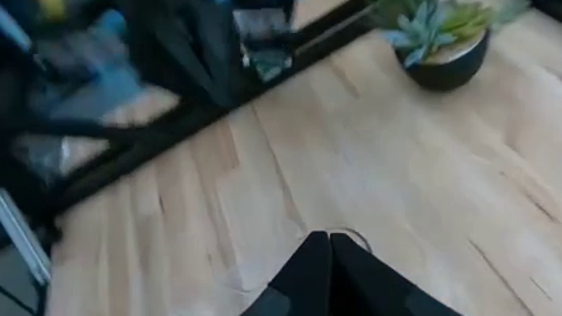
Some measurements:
What's the additional depth of the surface at x=253, y=49 compared with the surface at x=312, y=315?
Approximately 280 mm

Which one is more distant from the lens: the surface at x=98, y=165 or the surface at x=484, y=278?
The surface at x=98, y=165

Would you say the surface at x=492, y=3 or the surface at x=209, y=277 is farther from the camera?
The surface at x=492, y=3

Range to the surface at x=482, y=111?
Approximately 463 mm

Kindly provide the distance between the surface at x=312, y=315 and the surface at x=98, y=165.
Approximately 704 mm

